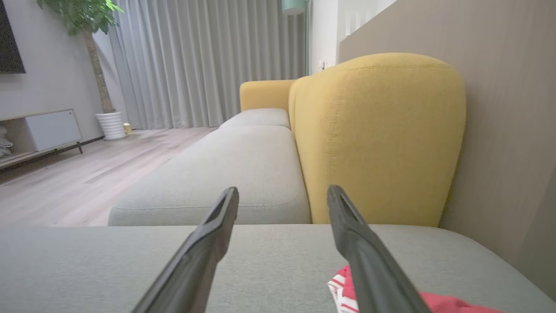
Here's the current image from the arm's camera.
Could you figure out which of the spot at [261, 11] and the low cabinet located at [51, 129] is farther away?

the spot at [261, 11]

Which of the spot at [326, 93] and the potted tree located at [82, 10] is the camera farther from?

the potted tree located at [82, 10]

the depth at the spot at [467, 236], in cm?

roughly 45 cm

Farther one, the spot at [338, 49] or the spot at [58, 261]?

the spot at [338, 49]

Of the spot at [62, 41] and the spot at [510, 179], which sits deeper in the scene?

the spot at [62, 41]

